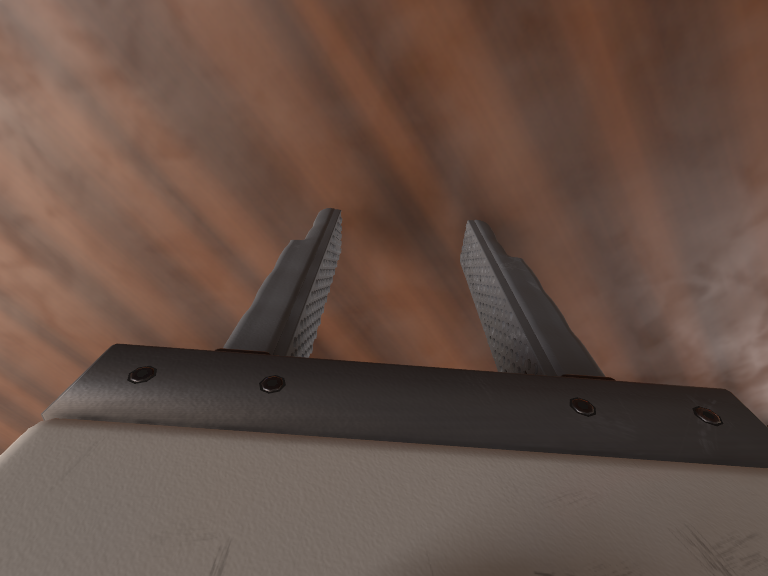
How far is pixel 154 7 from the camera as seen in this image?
0.563 ft

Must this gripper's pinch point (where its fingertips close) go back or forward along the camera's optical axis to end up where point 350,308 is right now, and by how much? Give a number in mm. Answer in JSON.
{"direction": "forward", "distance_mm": 42}

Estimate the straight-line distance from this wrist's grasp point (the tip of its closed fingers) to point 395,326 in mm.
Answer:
72

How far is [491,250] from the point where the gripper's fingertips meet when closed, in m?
0.056

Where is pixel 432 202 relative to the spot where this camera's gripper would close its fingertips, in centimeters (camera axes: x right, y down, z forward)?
(1.7, -1.9, 0.6)

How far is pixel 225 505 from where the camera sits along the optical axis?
52 millimetres

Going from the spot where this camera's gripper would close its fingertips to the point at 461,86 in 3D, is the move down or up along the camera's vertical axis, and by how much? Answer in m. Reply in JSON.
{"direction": "up", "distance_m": 0.067}

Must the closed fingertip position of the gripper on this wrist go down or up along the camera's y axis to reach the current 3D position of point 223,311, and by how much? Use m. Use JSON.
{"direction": "down", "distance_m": 0.043}

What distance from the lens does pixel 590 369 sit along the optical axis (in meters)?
0.100

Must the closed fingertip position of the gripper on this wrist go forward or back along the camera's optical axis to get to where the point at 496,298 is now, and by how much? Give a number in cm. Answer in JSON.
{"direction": "back", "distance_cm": 6.5}

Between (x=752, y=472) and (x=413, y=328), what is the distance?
19.6cm

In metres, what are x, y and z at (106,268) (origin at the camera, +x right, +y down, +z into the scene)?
(-0.171, -0.012, 0.240)

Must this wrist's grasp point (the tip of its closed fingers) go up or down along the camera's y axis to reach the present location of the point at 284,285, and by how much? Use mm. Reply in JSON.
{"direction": "down", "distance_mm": 27}

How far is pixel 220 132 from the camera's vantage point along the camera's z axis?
0.647ft

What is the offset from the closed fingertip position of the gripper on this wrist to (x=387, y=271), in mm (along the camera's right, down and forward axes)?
(-8, 18, 28)

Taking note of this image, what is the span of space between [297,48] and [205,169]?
0.256 feet

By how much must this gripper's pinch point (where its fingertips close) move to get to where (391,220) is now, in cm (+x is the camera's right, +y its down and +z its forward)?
(-0.6, -1.0, 1.2)

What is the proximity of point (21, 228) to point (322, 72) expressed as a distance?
0.200 metres

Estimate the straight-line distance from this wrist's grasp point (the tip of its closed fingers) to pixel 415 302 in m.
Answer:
0.054

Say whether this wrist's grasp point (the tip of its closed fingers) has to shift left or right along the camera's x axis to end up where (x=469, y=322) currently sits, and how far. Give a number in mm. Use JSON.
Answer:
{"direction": "right", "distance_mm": 45}
